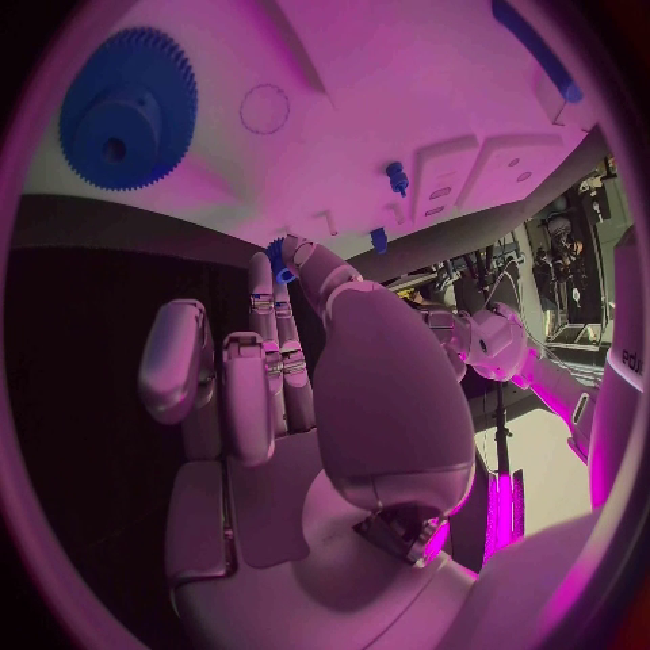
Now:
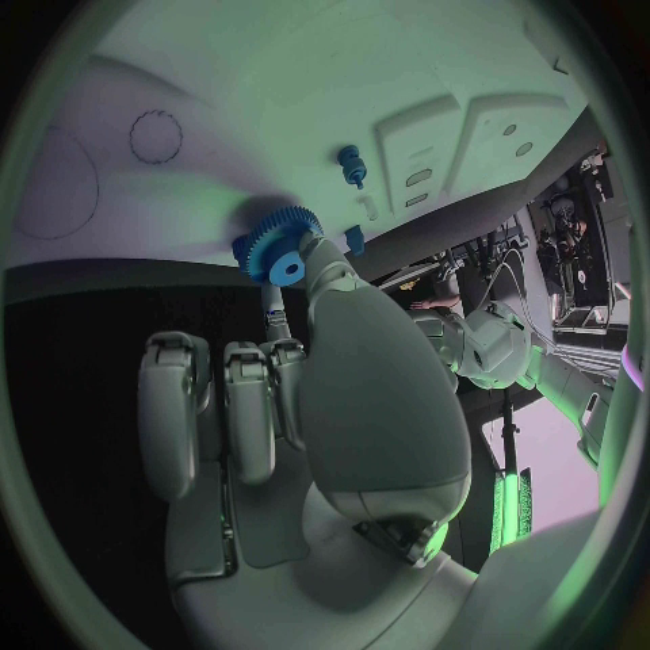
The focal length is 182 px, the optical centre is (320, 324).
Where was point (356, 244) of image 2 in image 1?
[380, 243]
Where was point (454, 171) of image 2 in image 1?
[467, 190]
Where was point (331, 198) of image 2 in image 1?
[369, 200]
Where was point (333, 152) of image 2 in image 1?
[384, 165]
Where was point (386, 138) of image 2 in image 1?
[425, 162]
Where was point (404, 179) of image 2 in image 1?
[429, 193]
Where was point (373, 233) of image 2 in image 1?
[394, 235]
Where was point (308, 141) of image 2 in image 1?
[370, 152]
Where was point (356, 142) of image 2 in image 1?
[402, 160]
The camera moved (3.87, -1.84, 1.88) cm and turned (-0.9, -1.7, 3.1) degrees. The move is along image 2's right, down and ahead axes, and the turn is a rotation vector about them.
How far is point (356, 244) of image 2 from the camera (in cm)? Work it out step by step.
Same point in image 1: (380, 243)
Lens distortion: too large to triangulate
Estimated depth: about 19.8 cm
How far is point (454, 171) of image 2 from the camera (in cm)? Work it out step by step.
Same point in image 1: (467, 190)
Lens distortion: too large to triangulate
Estimated depth: about 11.6 cm
